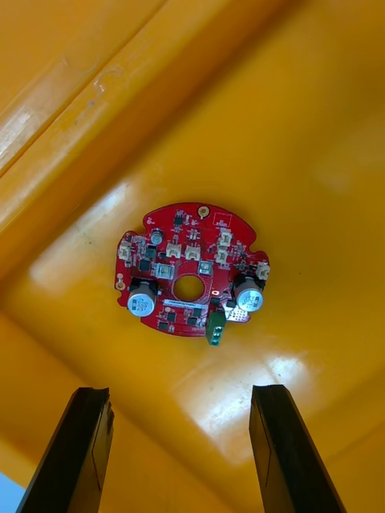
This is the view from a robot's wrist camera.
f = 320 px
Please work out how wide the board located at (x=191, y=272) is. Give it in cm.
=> Maybe 8.7 cm.
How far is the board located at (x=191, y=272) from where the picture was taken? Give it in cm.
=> Roughly 19.0 cm from the viewpoint.
